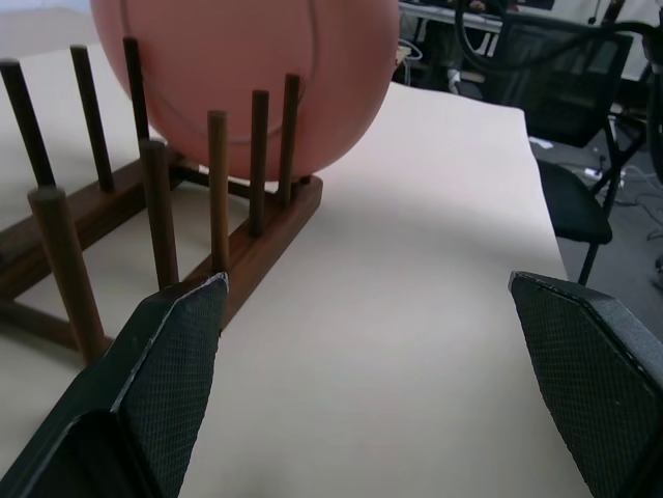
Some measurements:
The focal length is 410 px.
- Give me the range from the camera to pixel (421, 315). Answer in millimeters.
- Somewhere near 224 mm.
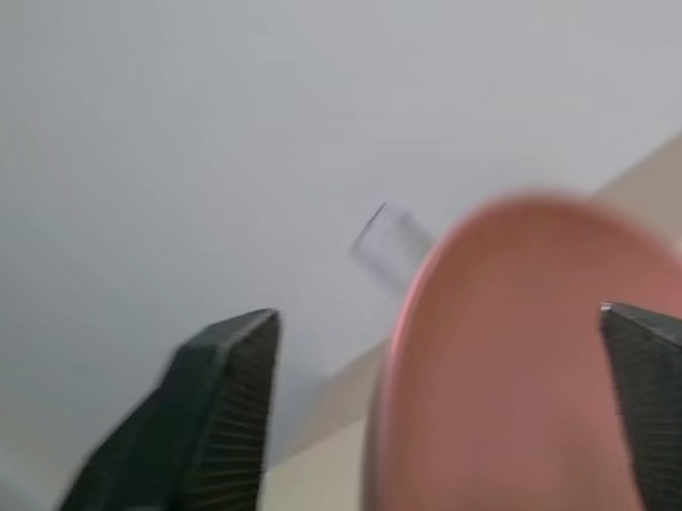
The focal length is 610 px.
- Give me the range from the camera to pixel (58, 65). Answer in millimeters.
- Somewhere near 843 mm.
